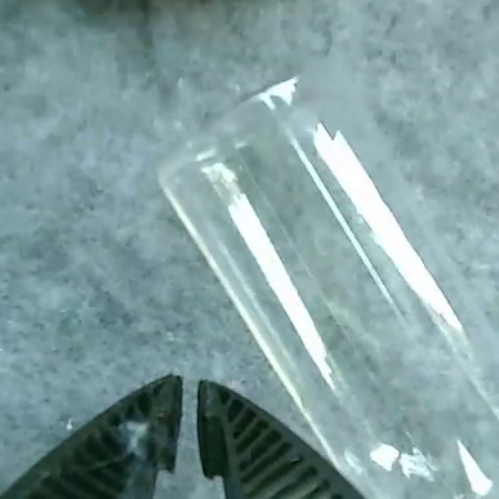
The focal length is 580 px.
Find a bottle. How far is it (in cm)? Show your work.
Location: (290, 197)
Edges: (294, 401), (473, 300)
Size in pixels = sqrt((473 - 294)**2 + (401 - 300)**2) = 206 px
Actual size ~ 5.3 cm
Distance = focal length * actual size / size in pixels = 580 * 5.3 / 206 = 14.9 cm
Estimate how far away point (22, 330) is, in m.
0.123
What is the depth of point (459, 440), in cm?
14.4
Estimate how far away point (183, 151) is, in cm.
13.2
